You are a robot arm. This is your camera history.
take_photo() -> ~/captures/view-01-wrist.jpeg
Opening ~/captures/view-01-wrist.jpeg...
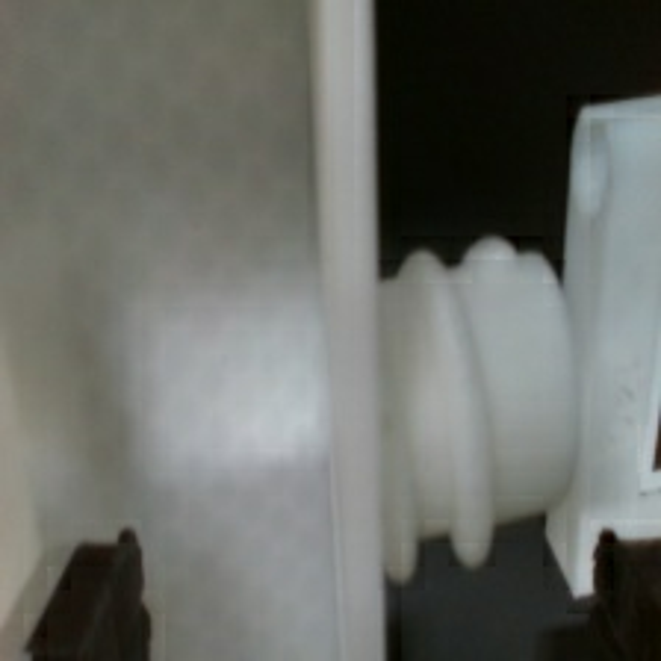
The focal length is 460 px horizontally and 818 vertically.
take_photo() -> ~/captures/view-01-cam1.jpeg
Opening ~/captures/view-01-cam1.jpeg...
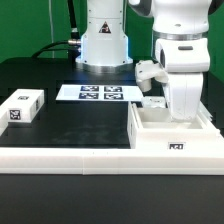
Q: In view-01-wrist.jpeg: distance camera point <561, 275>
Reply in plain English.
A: Point <561, 275> has a depth from the camera of 94 millimeters.
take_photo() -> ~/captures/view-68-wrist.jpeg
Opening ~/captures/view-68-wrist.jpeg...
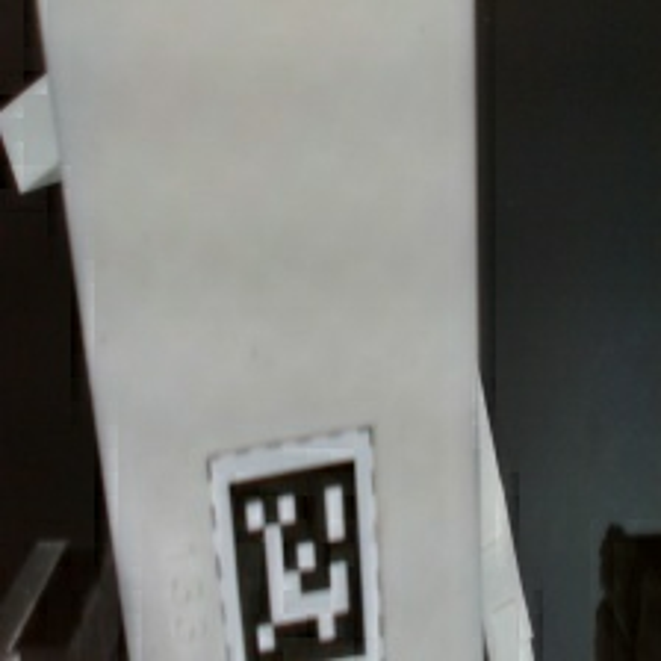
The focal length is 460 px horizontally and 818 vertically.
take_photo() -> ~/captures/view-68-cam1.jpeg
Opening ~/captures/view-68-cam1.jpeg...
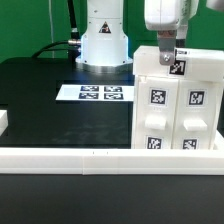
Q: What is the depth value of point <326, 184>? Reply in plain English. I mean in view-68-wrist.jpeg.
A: Looking through the camera, point <326, 184> is about 63 millimeters away.
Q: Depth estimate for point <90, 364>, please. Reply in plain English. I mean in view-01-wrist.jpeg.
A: The depth of point <90, 364> is 88 millimeters.
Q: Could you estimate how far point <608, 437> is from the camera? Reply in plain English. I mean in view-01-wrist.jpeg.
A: The distance from the camera to point <608, 437> is 89 millimeters.
